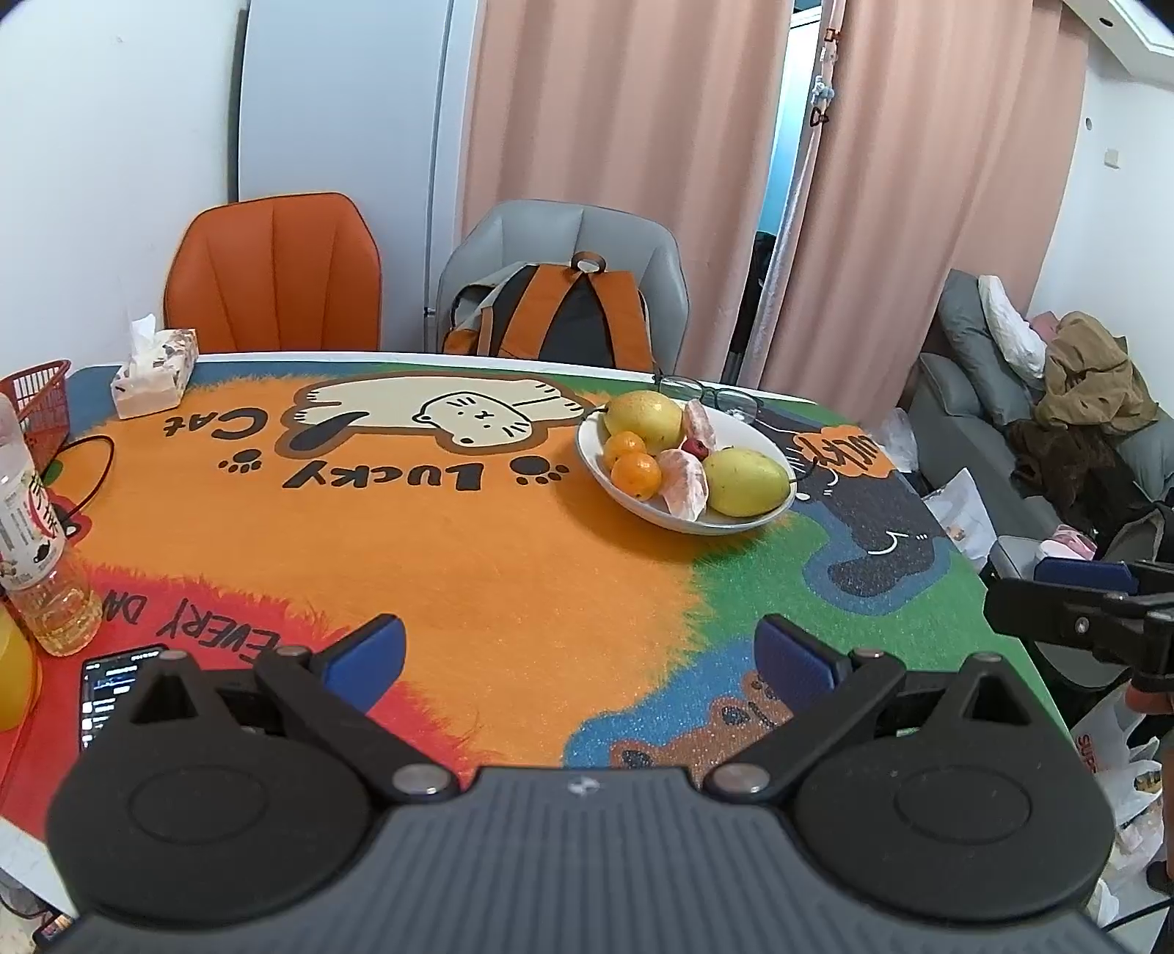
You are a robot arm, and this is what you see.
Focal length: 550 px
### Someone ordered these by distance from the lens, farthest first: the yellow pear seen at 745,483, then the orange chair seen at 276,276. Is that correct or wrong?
wrong

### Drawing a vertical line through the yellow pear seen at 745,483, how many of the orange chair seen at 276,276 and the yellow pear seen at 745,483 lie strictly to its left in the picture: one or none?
one

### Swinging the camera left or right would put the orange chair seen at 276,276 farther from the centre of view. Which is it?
right

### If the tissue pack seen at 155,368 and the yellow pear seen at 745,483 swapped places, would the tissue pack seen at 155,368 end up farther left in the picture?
no

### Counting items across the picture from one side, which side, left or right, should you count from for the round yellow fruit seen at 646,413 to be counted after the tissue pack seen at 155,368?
left

